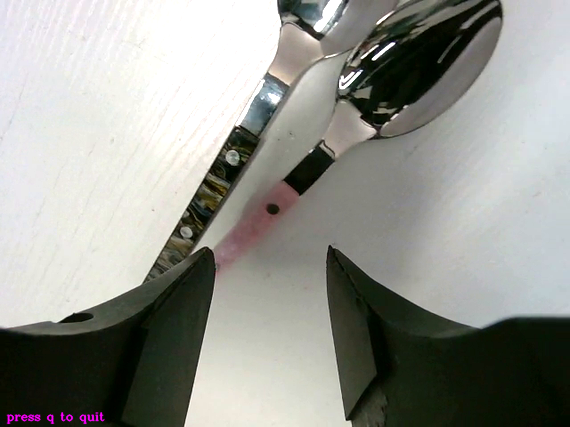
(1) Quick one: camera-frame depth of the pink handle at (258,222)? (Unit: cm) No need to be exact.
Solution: 17
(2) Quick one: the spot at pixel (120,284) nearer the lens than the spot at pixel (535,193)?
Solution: No
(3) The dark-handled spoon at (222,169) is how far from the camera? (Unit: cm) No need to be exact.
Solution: 15
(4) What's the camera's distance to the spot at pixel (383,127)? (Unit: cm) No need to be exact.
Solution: 14
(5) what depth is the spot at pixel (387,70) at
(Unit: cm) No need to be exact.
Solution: 13
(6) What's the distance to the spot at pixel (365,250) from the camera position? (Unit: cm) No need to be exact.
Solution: 17
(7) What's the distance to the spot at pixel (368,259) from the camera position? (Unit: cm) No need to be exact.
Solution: 18
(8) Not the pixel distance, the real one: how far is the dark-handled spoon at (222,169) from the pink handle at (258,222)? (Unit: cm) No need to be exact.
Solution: 3
